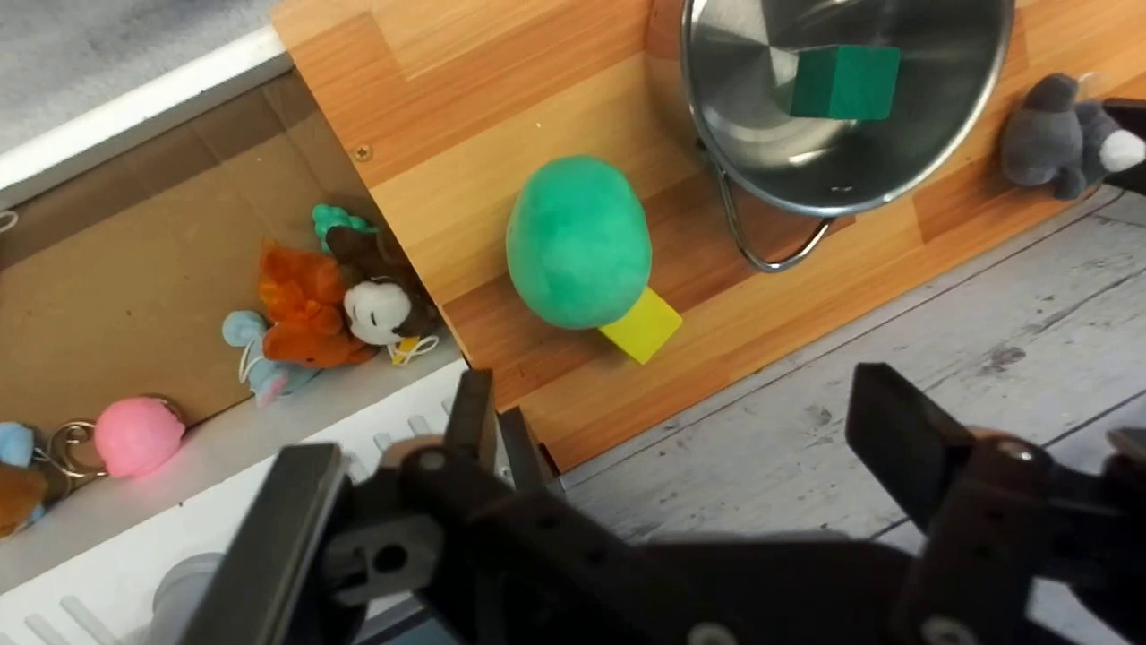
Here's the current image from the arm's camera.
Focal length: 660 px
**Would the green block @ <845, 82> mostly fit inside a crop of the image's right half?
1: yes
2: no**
1

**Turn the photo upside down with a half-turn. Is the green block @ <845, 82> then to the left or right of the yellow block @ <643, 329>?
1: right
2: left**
2

